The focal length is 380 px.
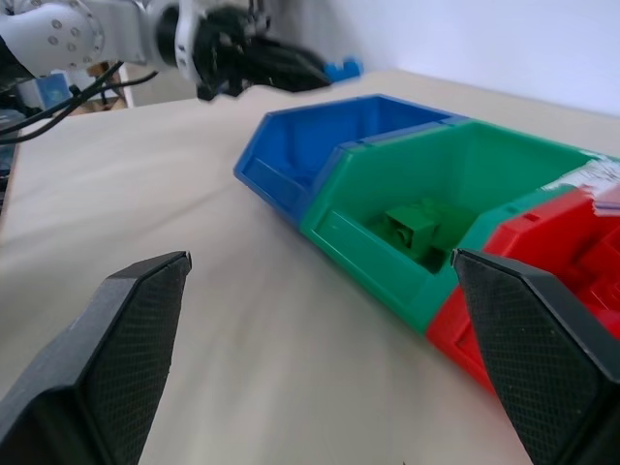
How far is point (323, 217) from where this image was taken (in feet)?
0.860

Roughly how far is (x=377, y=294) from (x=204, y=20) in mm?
244

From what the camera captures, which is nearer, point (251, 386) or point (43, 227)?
point (251, 386)

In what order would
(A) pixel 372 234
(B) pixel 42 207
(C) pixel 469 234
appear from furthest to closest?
1. (B) pixel 42 207
2. (A) pixel 372 234
3. (C) pixel 469 234

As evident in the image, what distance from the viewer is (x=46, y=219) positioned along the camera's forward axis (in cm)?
34.9

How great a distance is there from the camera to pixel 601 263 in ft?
0.676

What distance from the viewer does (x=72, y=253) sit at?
0.301 m

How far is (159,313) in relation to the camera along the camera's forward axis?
80mm

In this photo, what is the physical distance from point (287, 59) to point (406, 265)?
19.0 cm

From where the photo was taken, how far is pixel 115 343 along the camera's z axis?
63 mm

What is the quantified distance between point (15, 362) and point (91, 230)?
0.479 feet

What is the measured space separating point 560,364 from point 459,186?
0.293m

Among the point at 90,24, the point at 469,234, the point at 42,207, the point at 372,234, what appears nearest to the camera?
the point at 469,234

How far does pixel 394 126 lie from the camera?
0.387m

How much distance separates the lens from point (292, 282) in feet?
0.866

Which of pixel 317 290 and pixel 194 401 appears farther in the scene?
pixel 317 290

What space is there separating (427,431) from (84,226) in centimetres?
31.4

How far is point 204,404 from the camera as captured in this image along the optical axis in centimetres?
18.7

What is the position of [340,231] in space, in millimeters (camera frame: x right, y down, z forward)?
(24, 0, 250)

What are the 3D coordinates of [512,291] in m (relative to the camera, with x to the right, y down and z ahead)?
(0.042, 0.012, 0.076)

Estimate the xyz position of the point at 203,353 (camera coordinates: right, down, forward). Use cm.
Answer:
(-5.6, 6.8, 21.4)

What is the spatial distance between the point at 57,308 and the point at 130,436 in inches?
8.72
